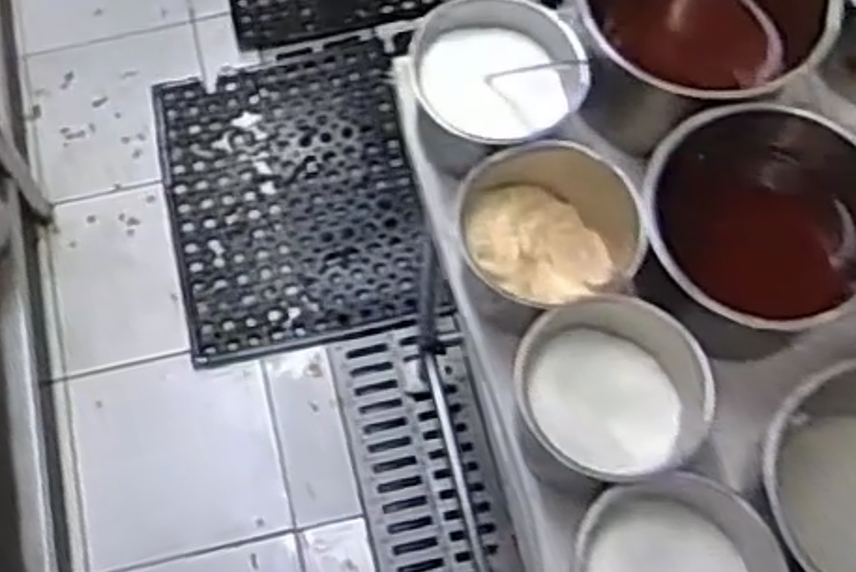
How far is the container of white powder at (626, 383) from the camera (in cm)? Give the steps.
Endpoints: (513, 394), (715, 394)
True size ≈ 12.9 cm
Size in the image = 715 − 513 = 202 px
Focal length ≈ 1060 px
Depth = focal length × true size ÷ size in the image = 1060 × 12.9 ÷ 202 = 67.7 cm
